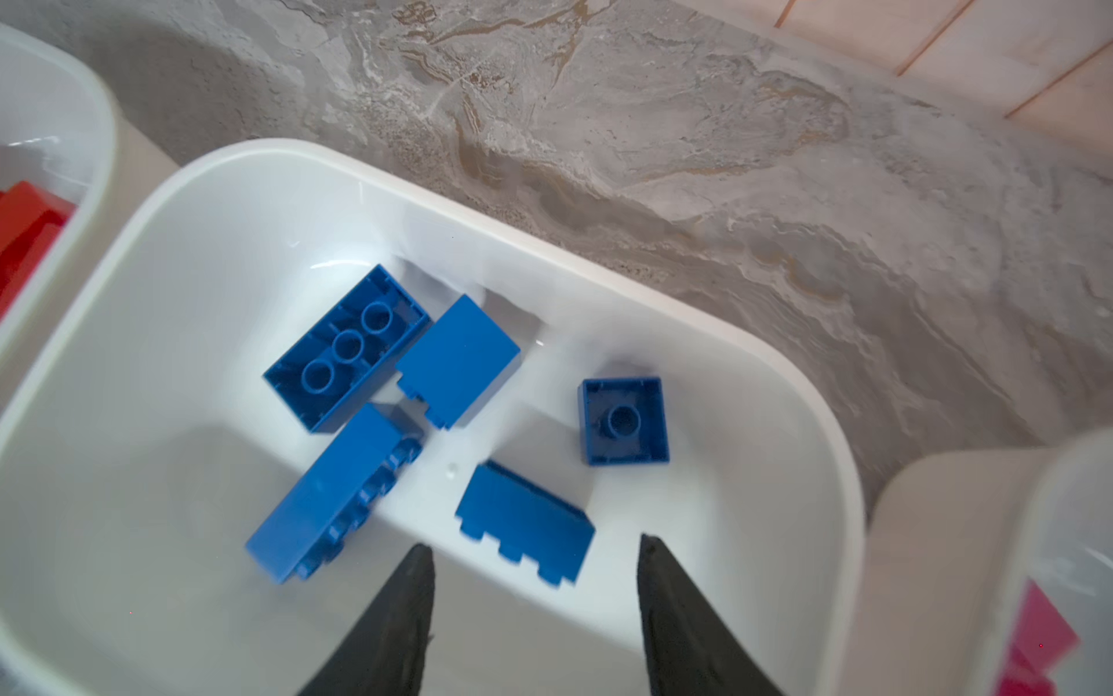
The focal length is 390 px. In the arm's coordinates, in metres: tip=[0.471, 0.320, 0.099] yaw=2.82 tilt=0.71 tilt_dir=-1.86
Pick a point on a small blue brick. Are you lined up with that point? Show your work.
Small blue brick: pixel (539, 528)
Going straight down, the gripper lands at: (528, 523)
Gap right in the picture ≈ 0.004 m
Gap up in the picture ≈ -0.002 m
Picture right, in the arm's axes = (cos(yaw), sin(yaw)) = (cos(2.82), sin(2.82)) = (-0.949, 0.316)
Picture up, in the arm's axes = (-sin(yaw), cos(yaw)) = (-0.316, -0.949)
Move = gap right × picture right + gap up × picture up = 0.004 × (-0.949, 0.316) + (-0.002) × (-0.316, -0.949) = (-0.003, 0.003) m
New position = tip + move = (0.471, 0.320) + (-0.003, 0.003) = (0.468, 0.323) m
Distance to move = √((-0.003)² + 0.003²) = 0.004 m
Lined up (within 0.02 m)? 0.004 < 0.02, so yes
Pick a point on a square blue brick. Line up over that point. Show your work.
Square blue brick: pixel (465, 356)
Going straight down, the gripper lands at: (528, 523)
Gap right in the picture ≈ -0.024 m
Gap up in the picture ≈ 0.057 m
Picture right, in the arm's axes = (cos(yaw), sin(yaw)) = (cos(2.82), sin(2.82)) = (-0.949, 0.316)
Picture up, in the arm's axes = (-sin(yaw), cos(yaw)) = (-0.316, -0.949)
Move = gap right × picture right + gap up × picture up = -0.024 × (-0.949, 0.316) + 0.057 × (-0.316, -0.949) = (0.005, -0.062) m
New position = tip + move = (0.471, 0.320) + (0.005, -0.062) = (0.476, 0.258) m
Distance to move = √(0.005² + (-0.062)²) = 0.062 m
Lined up before the move (within 0.02 m)? 0.062 ≥ 0.02, so no
